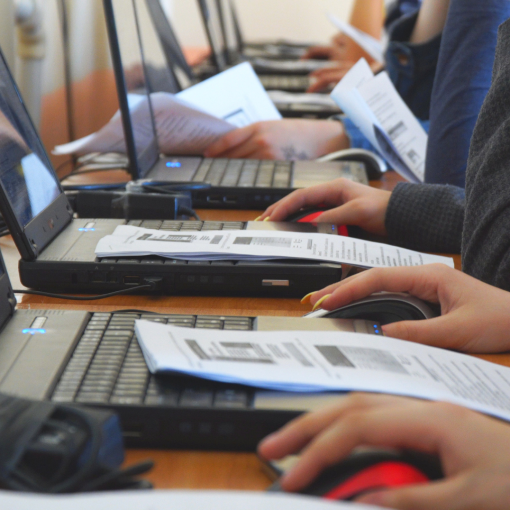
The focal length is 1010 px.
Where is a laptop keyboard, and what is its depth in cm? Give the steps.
Pixel: (129, 371)
Endpoints: (67, 365), (251, 392)
Apparent size = √((251 - 67)² + (392 - 365)²) = 186 px
Actual size ≈ 11.3 cm
Distance from the camera = focal length · actual size / apparent size = 1010 · 11.3 / 186 = 61.4 cm
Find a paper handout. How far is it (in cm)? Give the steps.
Pixel: (258, 248)
Endpoints: (100, 240), (452, 260)
Apparent size = √((452 - 100)² + (260 - 240)²) = 353 px
Actual size ≈ 29.3 cm
Distance from the camera = focal length · actual size / apparent size = 1010 · 29.3 / 353 = 83.8 cm
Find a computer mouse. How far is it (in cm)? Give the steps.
Pixel: (373, 473)
Endpoints: (271, 490), (439, 462)
Apparent size = √((439 - 271)² + (490 - 462)²) = 170 px
Actual size ≈ 8.8 cm
Distance from the camera = focal length · actual size / apparent size = 1010 · 8.8 / 170 = 52.3 cm
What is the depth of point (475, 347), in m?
0.701
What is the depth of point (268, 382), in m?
0.594
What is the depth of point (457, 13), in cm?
106.9
